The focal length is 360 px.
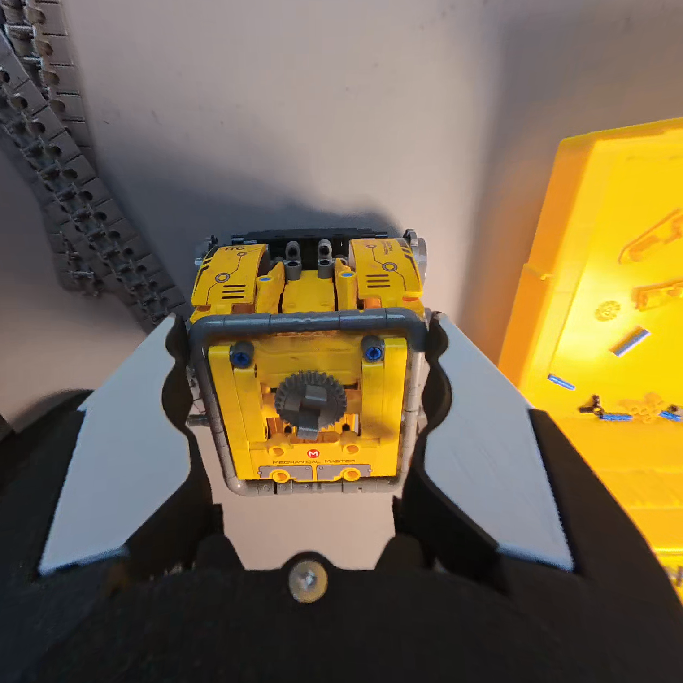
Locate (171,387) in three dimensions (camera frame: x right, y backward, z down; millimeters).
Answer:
(-45, -91, 12)

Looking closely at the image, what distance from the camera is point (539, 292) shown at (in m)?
0.204

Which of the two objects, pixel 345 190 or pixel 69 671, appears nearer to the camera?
pixel 69 671

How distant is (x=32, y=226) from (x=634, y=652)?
0.301m

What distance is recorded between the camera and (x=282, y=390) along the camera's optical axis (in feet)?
0.433

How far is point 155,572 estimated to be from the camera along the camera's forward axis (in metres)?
0.062

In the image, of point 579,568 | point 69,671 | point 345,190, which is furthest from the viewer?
point 345,190

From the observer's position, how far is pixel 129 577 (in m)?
0.055

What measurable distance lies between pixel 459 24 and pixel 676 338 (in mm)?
246

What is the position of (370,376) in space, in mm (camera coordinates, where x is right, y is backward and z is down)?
(10, -133, 13)

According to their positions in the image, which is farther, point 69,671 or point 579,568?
point 579,568

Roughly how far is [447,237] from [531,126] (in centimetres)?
6.9

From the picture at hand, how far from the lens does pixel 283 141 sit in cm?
20.1

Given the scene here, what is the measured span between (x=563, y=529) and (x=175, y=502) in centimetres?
6.8

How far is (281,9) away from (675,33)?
194mm

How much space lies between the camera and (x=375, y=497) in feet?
1.100

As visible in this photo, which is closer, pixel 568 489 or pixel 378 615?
pixel 378 615

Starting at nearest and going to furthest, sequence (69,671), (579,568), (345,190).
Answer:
(69,671)
(579,568)
(345,190)

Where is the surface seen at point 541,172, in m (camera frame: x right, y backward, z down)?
(0.113, -0.220, -0.097)

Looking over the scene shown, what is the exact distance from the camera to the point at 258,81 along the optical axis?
188 millimetres

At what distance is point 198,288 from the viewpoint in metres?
0.135

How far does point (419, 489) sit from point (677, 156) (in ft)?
0.845

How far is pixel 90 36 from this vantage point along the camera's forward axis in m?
0.172
